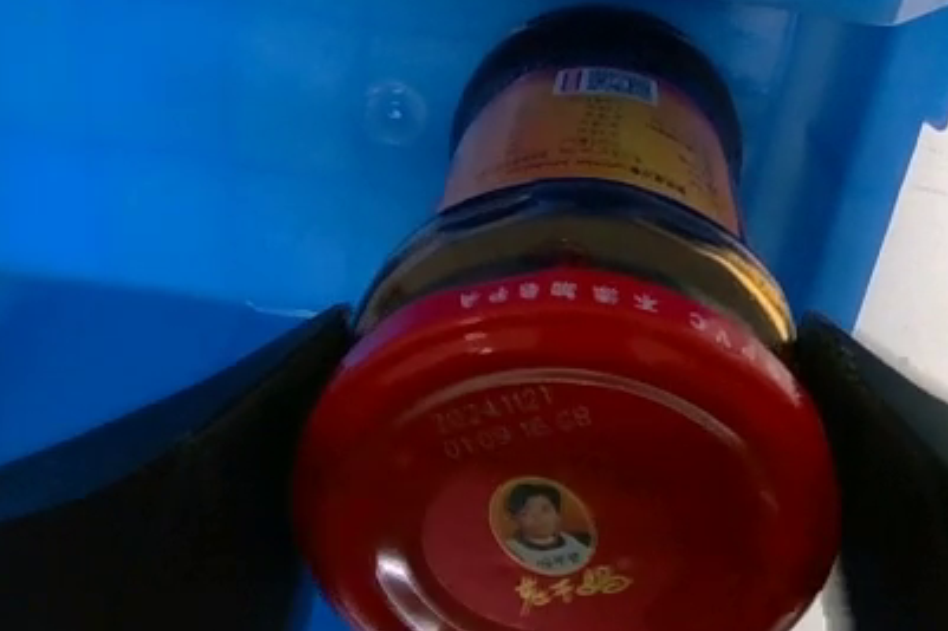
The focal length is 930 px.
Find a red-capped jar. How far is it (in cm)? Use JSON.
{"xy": [563, 485], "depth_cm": 10.3}
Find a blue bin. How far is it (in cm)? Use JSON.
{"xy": [81, 109], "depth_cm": 23.0}
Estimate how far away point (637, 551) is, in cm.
10.7
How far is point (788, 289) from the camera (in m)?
0.215
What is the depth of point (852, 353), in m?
0.121
